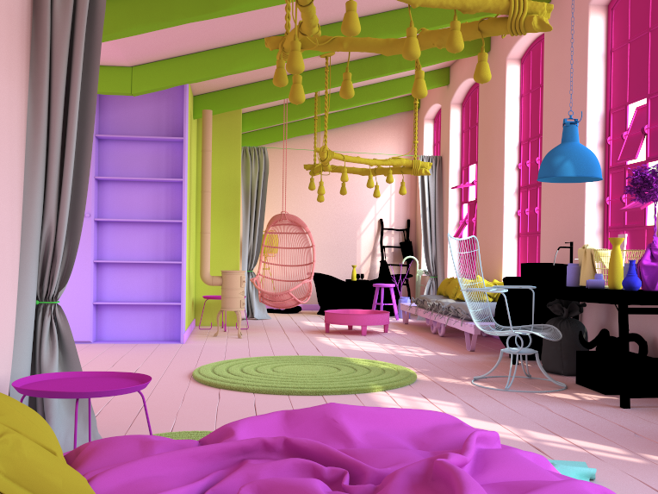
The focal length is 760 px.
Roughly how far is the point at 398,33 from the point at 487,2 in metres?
4.11

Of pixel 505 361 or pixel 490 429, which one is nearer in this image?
pixel 490 429

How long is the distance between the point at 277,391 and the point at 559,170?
285cm

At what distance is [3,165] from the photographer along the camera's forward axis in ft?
12.2

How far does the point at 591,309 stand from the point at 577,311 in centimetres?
57

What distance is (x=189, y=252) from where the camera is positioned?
9.68m

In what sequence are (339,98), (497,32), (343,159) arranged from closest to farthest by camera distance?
(497,32) → (343,159) → (339,98)

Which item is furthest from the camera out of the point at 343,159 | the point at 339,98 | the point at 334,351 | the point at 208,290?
the point at 339,98

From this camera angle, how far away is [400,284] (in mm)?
13286

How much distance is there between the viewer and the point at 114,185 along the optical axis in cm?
885

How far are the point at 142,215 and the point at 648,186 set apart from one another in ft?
18.3

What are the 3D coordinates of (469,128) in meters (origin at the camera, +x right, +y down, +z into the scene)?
(2.21, -1.85, 12.01)

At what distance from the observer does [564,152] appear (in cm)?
620

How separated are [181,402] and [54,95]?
226 centimetres

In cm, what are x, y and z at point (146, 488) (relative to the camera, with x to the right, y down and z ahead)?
(-50, 66, 209)

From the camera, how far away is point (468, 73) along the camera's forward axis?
11422 millimetres

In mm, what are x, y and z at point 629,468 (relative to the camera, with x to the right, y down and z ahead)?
(1490, 1099, 3764)

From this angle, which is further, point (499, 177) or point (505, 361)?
point (499, 177)

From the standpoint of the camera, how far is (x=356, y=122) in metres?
14.4

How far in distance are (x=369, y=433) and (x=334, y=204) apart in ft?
38.8

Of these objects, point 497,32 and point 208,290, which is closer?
point 497,32

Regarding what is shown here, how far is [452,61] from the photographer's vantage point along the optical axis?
39.6ft

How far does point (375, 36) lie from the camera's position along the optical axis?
8.17 meters
